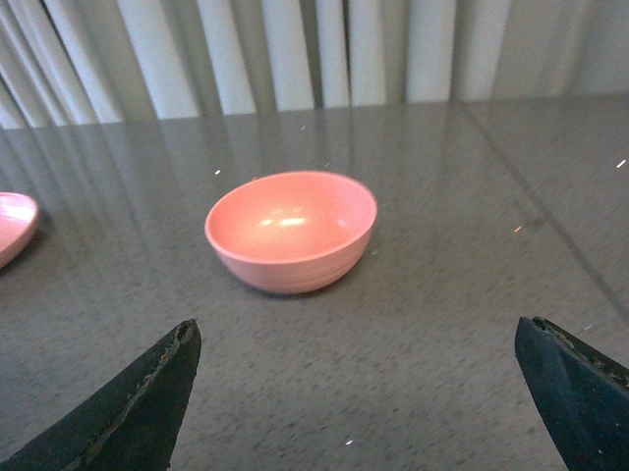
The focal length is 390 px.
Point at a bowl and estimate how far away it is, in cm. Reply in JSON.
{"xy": [292, 231], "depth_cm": 38.0}
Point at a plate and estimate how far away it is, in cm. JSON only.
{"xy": [12, 225], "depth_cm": 43.7}
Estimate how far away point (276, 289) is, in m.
0.290
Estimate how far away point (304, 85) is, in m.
0.695
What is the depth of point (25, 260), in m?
0.389
